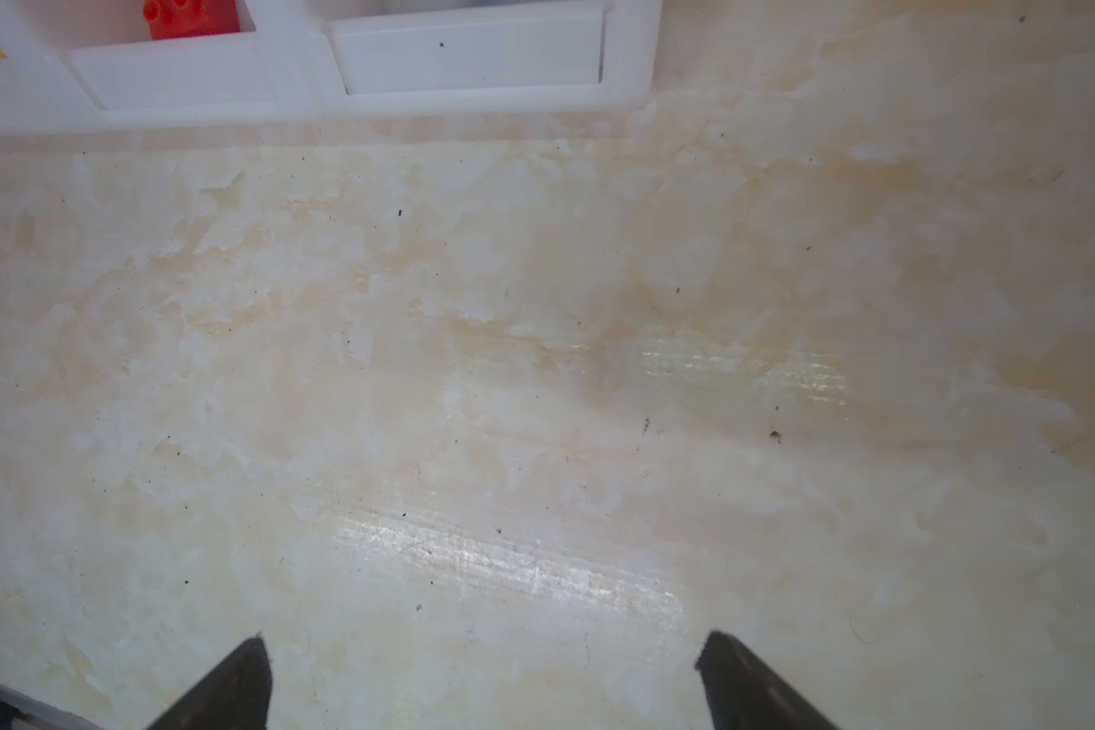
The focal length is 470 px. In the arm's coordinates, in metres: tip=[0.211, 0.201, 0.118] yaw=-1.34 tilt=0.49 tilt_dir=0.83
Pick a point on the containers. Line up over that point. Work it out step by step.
Containers: at (245, 77)
Spot straight below the gripper: (551, 507)
Error right in the image ≈ -0.111 m
Error up in the image ≈ 0.157 m
Image right, in the arm's axes = (cos(yaw), sin(yaw)) = (cos(-1.34), sin(-1.34)) = (0.229, -0.973)
Image up, in the arm's axes = (-sin(yaw), cos(yaw)) = (0.973, 0.229)
Move = error right × image right + error up × image up = -0.111 × (0.229, -0.973) + 0.157 × (0.973, 0.229) = (0.127, 0.144) m
Goal = tip + move = (0.211, 0.201) + (0.127, 0.144) = (0.338, 0.345) m
Distance to move = √(0.127² + 0.144²) = 0.192 m
Lined up before the move (within 0.02 m)? 0.192 ≥ 0.02, so no
